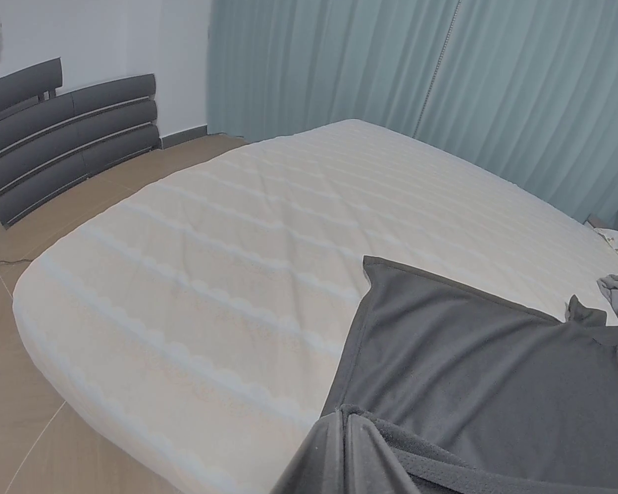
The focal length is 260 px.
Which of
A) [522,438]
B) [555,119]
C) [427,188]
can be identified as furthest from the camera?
[555,119]

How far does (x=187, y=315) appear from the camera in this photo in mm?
250

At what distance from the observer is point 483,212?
2.001ft

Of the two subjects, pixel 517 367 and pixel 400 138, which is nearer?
pixel 517 367

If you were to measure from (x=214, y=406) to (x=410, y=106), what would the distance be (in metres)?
1.688

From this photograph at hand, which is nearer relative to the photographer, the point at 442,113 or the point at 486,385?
the point at 486,385

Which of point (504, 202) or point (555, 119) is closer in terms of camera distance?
point (504, 202)

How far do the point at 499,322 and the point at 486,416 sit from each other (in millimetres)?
152

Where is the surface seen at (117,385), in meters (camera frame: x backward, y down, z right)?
(-0.185, 0.116, -0.180)

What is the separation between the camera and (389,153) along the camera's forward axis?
85.7cm

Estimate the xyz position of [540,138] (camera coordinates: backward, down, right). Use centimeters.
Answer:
(-109.9, -70.2, 129.7)

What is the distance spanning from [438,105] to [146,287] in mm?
1642

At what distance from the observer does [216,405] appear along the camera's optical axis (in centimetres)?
18.5

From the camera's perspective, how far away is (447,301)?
12.07 inches

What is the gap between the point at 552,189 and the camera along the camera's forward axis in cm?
117.9

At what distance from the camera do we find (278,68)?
5.403 ft

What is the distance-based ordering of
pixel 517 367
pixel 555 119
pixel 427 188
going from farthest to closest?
pixel 555 119 → pixel 427 188 → pixel 517 367

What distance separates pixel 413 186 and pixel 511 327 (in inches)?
17.61

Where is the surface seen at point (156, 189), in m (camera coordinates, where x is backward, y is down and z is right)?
(-0.432, -0.107, -0.272)

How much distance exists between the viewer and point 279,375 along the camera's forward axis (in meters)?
0.213

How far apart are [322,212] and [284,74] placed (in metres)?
1.669

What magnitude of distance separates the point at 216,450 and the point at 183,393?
2.24 inches

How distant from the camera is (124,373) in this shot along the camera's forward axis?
193 mm
